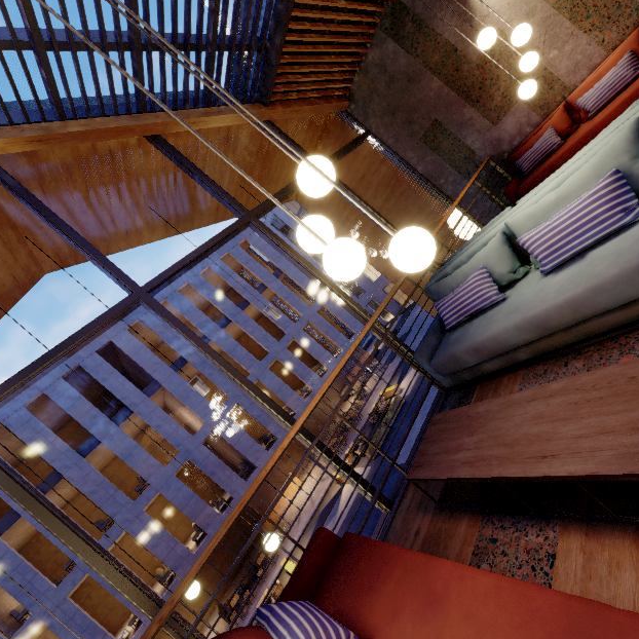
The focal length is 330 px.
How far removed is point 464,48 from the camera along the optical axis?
18.0 ft

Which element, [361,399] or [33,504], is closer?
[33,504]

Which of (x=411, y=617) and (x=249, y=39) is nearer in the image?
(x=411, y=617)

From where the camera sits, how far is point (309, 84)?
6.20 meters

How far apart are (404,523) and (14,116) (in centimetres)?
634

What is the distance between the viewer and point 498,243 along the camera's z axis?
2.91 meters

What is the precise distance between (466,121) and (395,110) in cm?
144

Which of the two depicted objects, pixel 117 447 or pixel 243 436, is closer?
pixel 117 447

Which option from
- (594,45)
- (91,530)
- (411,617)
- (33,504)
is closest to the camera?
(411,617)

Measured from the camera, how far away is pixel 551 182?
2.64 metres

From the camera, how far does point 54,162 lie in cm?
474

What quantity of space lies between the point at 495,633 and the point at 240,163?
7.77 meters

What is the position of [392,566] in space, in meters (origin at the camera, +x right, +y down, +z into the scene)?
(0.38, 1.26, 1.69)

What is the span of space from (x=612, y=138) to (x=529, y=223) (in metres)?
0.67

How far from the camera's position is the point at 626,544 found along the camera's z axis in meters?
1.38

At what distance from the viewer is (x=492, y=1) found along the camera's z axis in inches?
196

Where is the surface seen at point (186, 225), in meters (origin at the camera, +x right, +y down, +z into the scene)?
(-3.14, -2.22, 7.71)

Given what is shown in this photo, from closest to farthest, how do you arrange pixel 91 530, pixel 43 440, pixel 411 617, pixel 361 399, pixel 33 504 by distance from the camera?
pixel 411 617 → pixel 33 504 → pixel 43 440 → pixel 91 530 → pixel 361 399

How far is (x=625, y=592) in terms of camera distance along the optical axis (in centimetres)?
128

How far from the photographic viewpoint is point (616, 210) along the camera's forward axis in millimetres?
2074

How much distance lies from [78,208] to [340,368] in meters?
5.52

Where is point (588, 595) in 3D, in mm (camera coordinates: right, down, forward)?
(1099, 1129, 1363)

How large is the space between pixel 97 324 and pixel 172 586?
18079 millimetres
